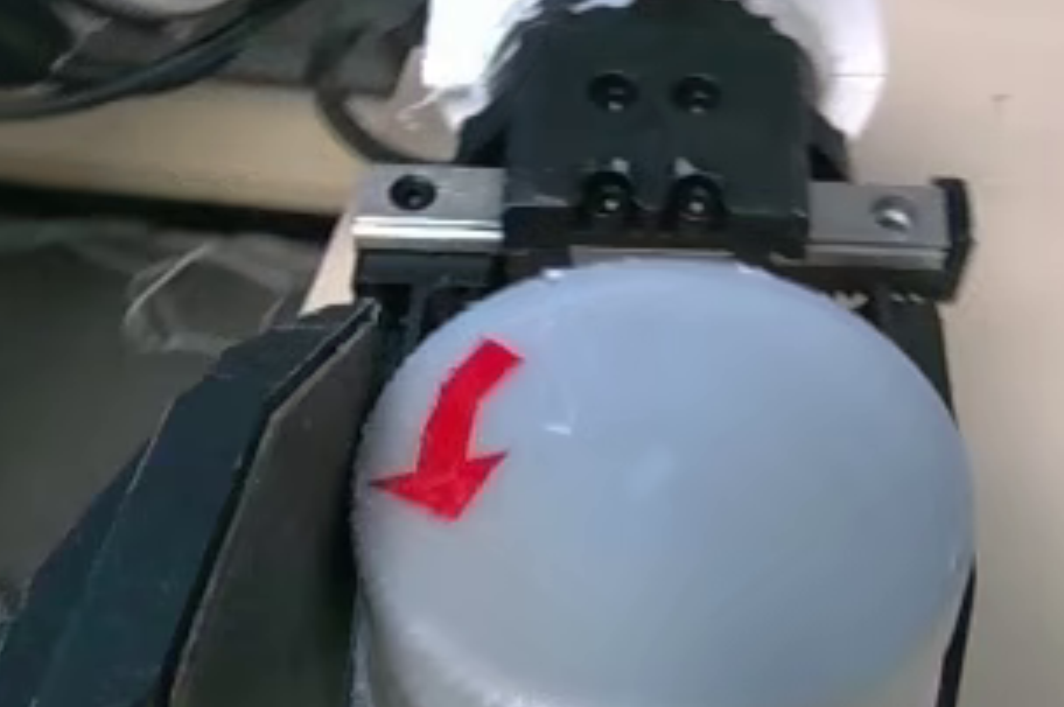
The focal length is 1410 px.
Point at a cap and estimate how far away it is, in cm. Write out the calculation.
Location: (656, 498)
Edge pixels: (358, 526), (971, 526)
Size in pixels = 971 - 358 = 613 px
Actual size ≈ 4.9 cm
Depth = focal length · actual size / size in pixels = 1410 · 4.9 / 613 = 11.3 cm
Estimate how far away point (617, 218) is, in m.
0.175
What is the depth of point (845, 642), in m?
0.105
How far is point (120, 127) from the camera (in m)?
1.300
